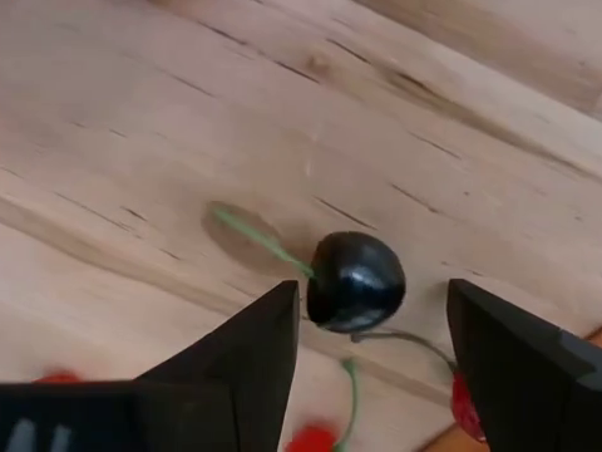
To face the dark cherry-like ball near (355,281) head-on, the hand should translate 7 mm to the left and 9 mm up.
